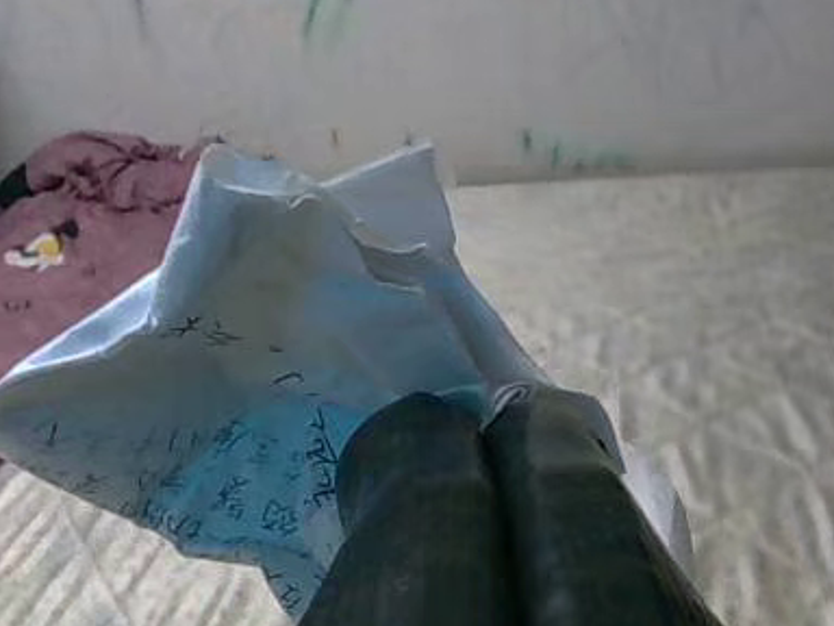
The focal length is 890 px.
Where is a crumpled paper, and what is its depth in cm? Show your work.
Position in the image: (237, 407)
Edge pixels: (134, 521), (442, 193)
Apparent span = √((442 - 134)² + (521 - 193)²) = 450 px
True span ≈ 5.8 cm
Distance = focal length · true span / apparent span = 890 · 5.8 / 450 = 11.5 cm
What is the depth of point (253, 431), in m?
0.11
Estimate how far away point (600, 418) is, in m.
0.11
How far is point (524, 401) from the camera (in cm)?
10.2
